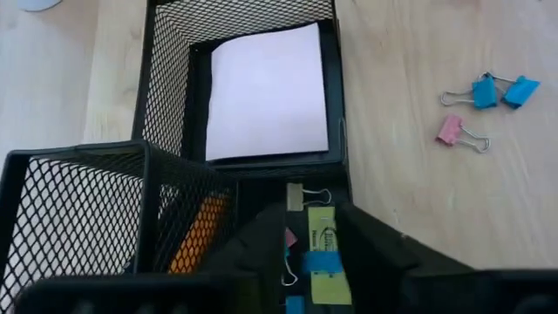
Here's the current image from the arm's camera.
Viewed upside down, would the pink clip seen at column 448, row 135 look higher in the photo than the blue clip seen at column 524, row 87? -> yes
If a conveyor moved the pink clip seen at column 448, row 135 sideways until it reached the gripper, would it carry the pink clip seen at column 448, row 135 right or left in the camera image? -> left
